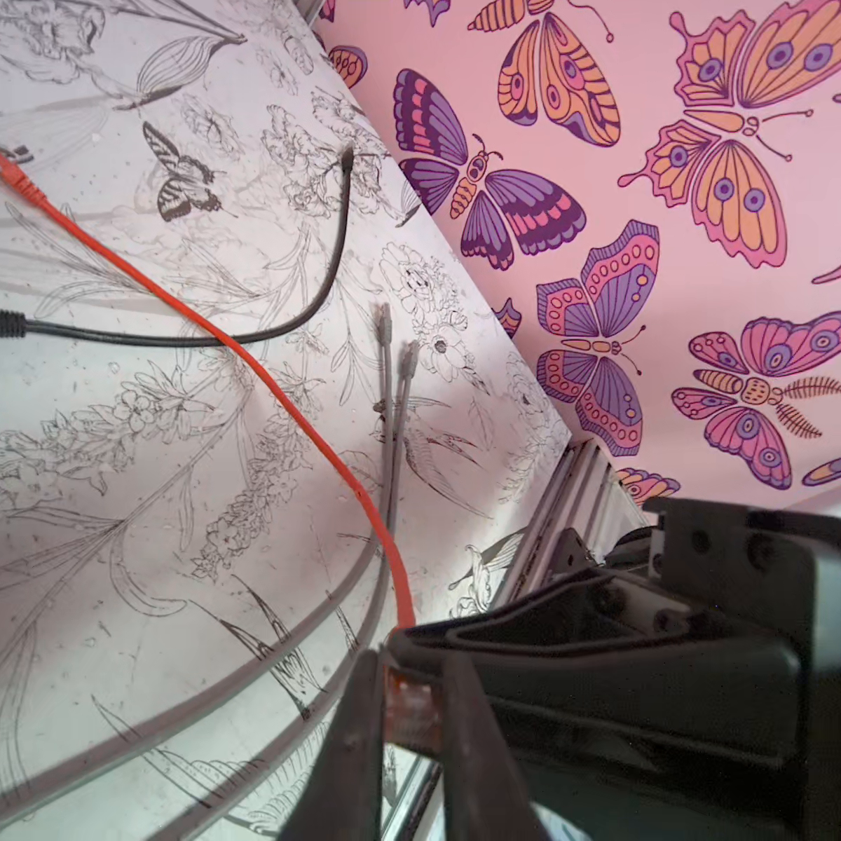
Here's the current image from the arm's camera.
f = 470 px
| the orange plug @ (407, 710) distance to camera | 9.6cm |
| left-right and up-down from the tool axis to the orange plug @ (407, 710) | 0.0cm right and 0.6cm down |
